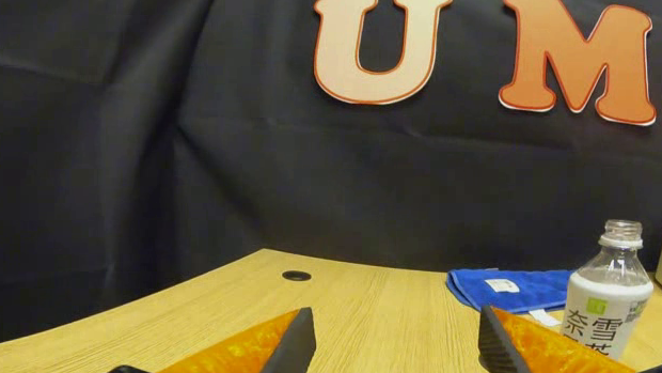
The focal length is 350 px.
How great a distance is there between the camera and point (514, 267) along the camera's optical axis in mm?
676

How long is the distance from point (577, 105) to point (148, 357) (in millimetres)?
871

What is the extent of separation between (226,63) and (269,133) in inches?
10.22

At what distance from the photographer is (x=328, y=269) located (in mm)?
713

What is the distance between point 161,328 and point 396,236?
1.784 feet

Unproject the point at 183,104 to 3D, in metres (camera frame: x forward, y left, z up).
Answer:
(0.885, 0.429, 0.252)

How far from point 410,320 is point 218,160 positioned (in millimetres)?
656

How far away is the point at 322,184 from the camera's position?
2.620 feet

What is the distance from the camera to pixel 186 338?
13.69 inches

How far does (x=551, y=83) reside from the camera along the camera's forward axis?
23.15 inches

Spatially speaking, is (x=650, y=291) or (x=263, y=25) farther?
(x=263, y=25)

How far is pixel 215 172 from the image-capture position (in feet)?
2.906

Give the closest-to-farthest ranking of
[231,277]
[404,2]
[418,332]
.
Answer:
[418,332]
[231,277]
[404,2]

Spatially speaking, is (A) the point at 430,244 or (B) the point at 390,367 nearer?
(B) the point at 390,367

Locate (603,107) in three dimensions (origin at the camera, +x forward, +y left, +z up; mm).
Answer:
(549, -584, 191)

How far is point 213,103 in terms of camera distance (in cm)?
86.3

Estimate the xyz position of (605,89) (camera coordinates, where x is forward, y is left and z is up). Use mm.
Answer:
(541, -593, 239)

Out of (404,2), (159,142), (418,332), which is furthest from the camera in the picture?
(159,142)

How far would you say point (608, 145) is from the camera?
1.848ft

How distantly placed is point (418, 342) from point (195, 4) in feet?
3.287

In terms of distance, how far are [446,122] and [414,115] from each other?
0.072m

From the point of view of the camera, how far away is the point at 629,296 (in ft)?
0.453
